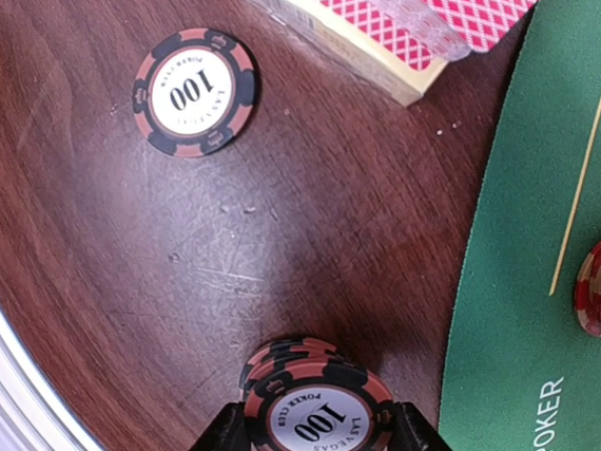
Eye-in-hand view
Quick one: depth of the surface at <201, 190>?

10.5 centimeters

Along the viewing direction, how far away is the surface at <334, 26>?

7.6 centimeters

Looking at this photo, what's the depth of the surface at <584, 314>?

9.4 centimeters

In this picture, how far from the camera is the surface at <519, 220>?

9.6 centimeters

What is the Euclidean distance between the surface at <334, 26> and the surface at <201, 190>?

6.0 centimeters

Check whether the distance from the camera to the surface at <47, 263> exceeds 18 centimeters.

no

